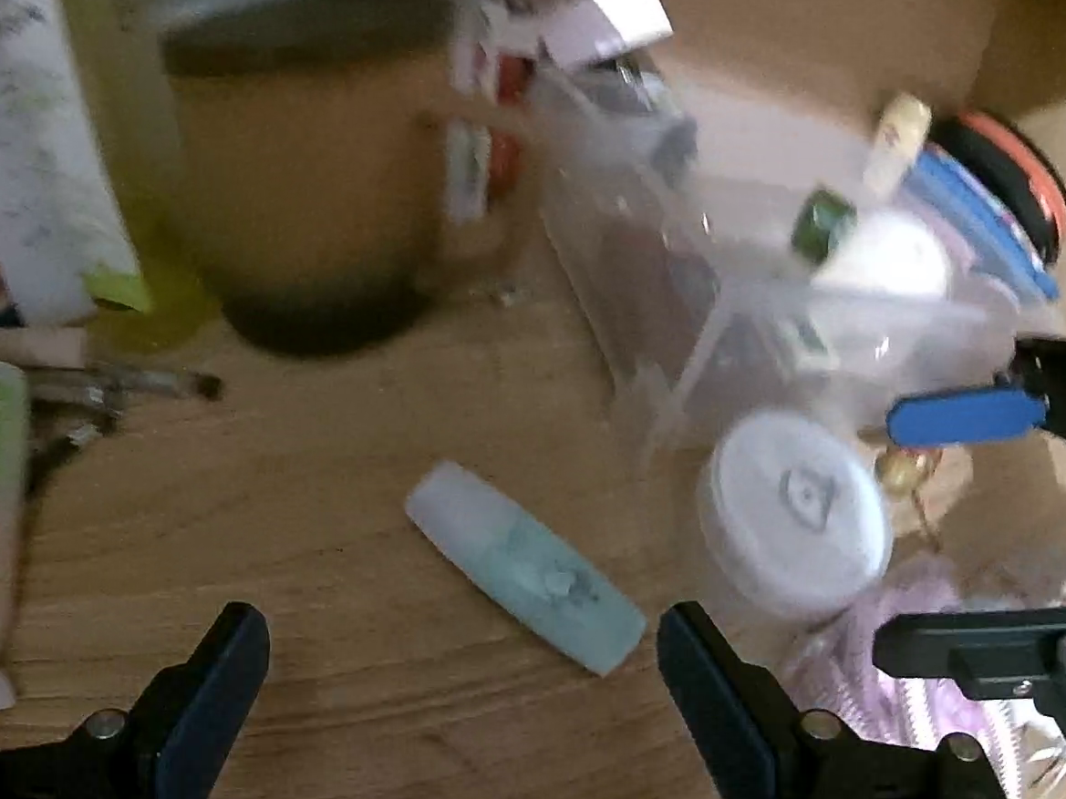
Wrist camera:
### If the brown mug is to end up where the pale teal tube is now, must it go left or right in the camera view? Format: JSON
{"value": "right"}

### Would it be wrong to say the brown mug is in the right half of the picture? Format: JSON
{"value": "yes"}

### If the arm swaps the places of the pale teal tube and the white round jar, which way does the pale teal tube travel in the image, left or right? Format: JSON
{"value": "right"}

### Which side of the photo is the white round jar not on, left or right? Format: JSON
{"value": "left"}

